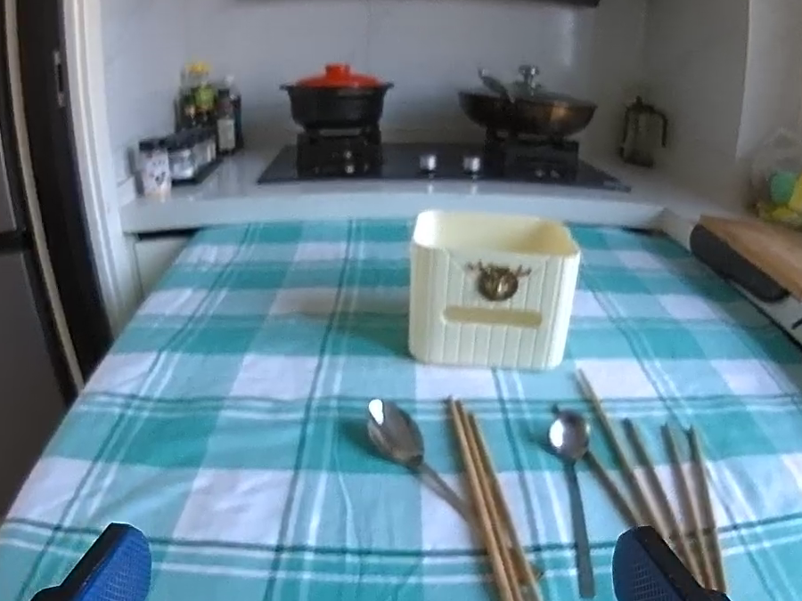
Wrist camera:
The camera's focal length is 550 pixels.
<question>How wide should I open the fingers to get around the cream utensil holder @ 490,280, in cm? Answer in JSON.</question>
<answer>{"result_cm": 16.0}</answer>
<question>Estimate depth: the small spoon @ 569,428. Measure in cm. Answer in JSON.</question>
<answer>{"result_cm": 44.6}</answer>
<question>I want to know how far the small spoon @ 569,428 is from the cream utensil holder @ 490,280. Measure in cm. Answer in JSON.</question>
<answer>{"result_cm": 15.7}</answer>
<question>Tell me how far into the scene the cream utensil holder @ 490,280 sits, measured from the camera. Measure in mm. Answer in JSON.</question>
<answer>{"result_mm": 504}</answer>
